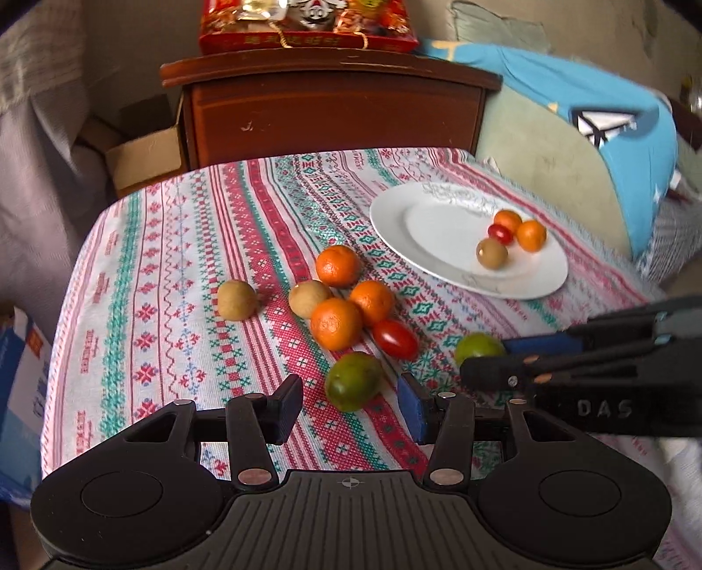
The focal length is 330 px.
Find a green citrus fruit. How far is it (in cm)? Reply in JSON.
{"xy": [354, 379], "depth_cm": 15.9}
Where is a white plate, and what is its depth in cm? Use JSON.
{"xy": [435, 224], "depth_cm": 31.5}
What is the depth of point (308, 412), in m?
0.169
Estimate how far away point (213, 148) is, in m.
0.338
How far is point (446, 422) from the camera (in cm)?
8.6
